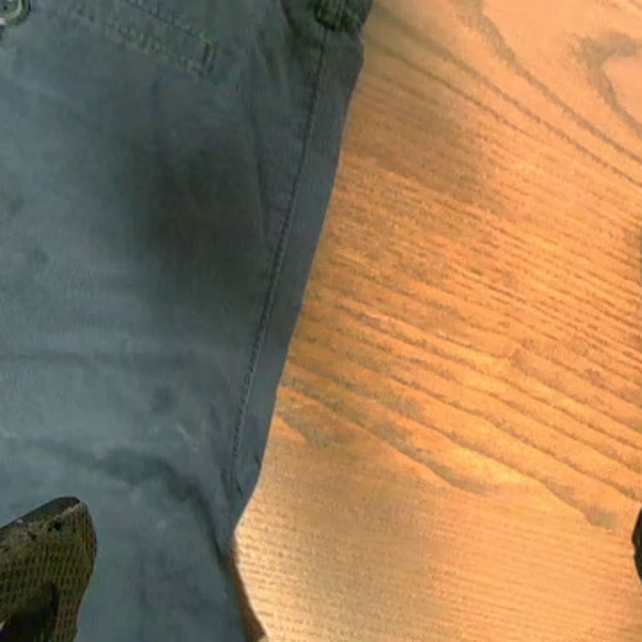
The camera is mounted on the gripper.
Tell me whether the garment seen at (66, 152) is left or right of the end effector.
left
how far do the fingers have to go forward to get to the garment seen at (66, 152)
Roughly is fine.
13 centimeters
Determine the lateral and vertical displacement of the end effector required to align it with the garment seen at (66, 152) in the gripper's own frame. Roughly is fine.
10 centimeters left, then 4 centimeters up
